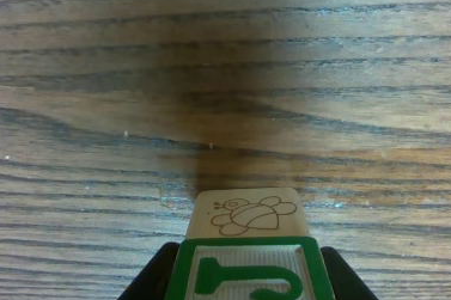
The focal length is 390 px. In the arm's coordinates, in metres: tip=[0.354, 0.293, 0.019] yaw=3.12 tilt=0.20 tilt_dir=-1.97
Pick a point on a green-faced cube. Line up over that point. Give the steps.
Green-faced cube: at (249, 292)
Going straight down, the gripper lands at: (257, 219)
Offset right in the picture: about -0.004 m
Offset up in the picture: about 0.011 m (measured in the arm's xy plane; from this camera angle, the point appears below the landing spot)
Picture right, in the arm's axes = (cos(yaw), sin(yaw)) = (cos(3.12), sin(3.12)) = (-1.000, 0.022)
Picture up, in the arm's axes = (-sin(yaw), cos(yaw)) = (-0.022, -1.000)
Move = offset right * picture right + offset up * picture up = -0.004 * (-1.000, 0.022) + 0.011 * (-0.022, -1.000) = (0.004, -0.011) m
Target = tip + move = (0.354, 0.293) + (0.004, -0.011) = (0.358, 0.282) m
Distance to move = sqrt(0.004^2 + (-0.011)^2) = 0.012 m
Lined up before moving (within 0.02 m)? 0.012 < 0.02, so yes
